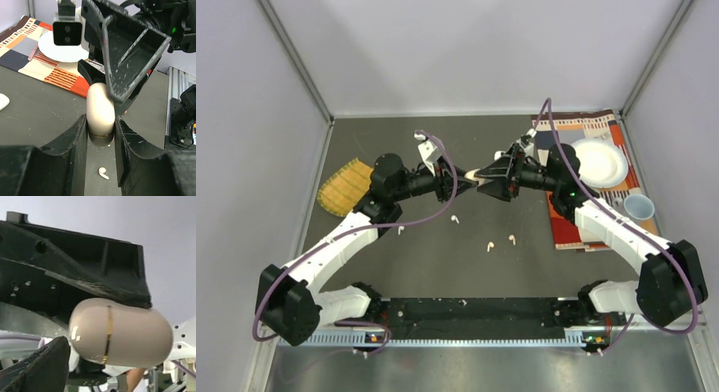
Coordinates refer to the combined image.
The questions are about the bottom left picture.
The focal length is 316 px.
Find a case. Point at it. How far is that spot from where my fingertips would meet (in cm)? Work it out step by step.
Where the fingertips would meet: pixel (134, 341), depth ≈ 14.9 cm
Case: pixel (120, 331), depth ≈ 12.6 cm
Forward = object depth - fingertip depth = 12.6 - 14.9 = -2.3 cm
Right of the fingertips ≈ -0.5 cm
Down from the fingertips ≈ -0.7 cm
Straight-line distance = √(forward² + right² + down²) = √((-2.3)² + (-0.5)² + (-0.7)²) = 2.5 cm
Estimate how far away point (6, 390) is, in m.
0.083
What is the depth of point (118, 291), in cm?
15.2
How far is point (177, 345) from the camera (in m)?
0.533
